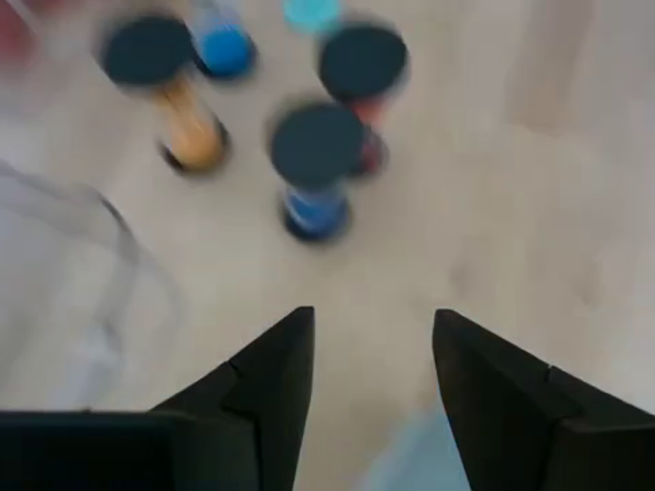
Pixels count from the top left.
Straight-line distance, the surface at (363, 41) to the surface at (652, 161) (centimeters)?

24.4 cm

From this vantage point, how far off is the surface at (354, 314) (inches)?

11.1 in or so.

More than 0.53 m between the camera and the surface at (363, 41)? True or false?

False.

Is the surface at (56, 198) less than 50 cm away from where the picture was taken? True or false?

True.

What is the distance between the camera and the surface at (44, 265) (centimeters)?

28.1 cm.

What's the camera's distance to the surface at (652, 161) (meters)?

0.319 m.

